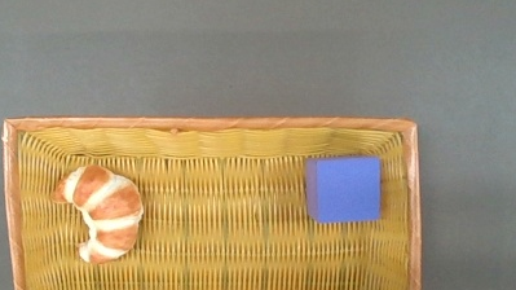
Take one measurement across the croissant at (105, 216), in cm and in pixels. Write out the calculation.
Real size: about 9.5 cm
Endpoints: (82, 167), (123, 254)
Size in the image = sqrt((123 - 82)^2 + (254 - 167)^2) = 96 px
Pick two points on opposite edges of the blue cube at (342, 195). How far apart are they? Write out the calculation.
Real size: about 6.1 cm
Endpoints: (342, 157), (342, 222)
Size in the image = 222 - 157 = 65 px
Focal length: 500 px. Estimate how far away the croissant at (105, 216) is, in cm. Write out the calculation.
Depth = focal length * real size / size in the image = 500 * 9.5 / 96 = 49.5 cm
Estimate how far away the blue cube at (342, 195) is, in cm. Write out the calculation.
Depth = focal length * real size / size in the image = 500 * 6.1 / 65 = 46.9 cm
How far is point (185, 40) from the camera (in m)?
0.52
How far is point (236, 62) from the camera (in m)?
0.52
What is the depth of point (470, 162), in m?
0.54
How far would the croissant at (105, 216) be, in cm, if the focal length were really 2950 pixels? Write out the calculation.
Depth = focal length * real size / size in the image = 2950 * 9.5 / 96 = 291.9 cm
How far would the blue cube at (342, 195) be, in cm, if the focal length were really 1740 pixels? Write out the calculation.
Depth = focal length * real size / size in the image = 1740 * 6.1 / 65 = 163.3 cm
